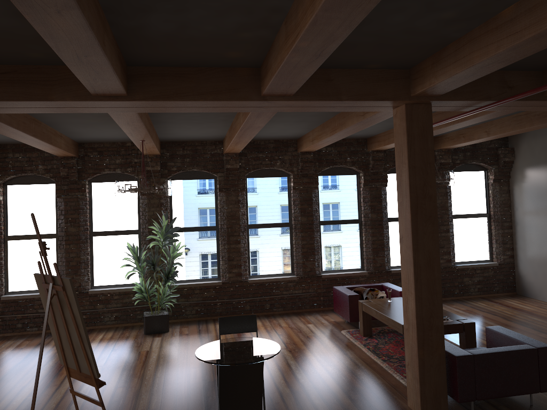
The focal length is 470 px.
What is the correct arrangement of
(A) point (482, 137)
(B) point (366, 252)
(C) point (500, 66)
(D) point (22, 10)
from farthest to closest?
(B) point (366, 252) → (A) point (482, 137) → (C) point (500, 66) → (D) point (22, 10)

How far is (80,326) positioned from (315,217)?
591 cm

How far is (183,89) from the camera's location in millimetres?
4215

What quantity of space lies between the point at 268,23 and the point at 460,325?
4.56 meters

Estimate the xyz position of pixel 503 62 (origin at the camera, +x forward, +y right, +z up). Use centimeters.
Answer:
(354, 172, 90)

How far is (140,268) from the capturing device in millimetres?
8240

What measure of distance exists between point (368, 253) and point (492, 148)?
3.55m

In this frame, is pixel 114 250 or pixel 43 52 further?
pixel 114 250

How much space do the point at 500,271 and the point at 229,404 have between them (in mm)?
8088

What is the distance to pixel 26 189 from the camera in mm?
8695

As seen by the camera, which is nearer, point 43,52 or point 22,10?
point 22,10

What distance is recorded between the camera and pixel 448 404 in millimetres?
4875

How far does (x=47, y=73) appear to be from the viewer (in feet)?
13.2

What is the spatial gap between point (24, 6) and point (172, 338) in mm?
6476

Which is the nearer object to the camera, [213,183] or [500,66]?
[500,66]

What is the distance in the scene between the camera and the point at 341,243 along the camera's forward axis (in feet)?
31.7

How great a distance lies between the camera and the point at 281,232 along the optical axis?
9463 millimetres

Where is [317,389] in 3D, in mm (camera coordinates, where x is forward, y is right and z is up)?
(5384, 501, -2355)

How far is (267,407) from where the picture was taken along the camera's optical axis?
16.3 feet

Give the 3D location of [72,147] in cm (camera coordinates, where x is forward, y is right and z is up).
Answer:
(821, -349, 62)

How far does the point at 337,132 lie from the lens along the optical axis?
6.86 m

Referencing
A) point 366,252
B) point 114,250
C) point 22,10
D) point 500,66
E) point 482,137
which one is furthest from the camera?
point 366,252

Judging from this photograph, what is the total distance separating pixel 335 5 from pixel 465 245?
893 centimetres
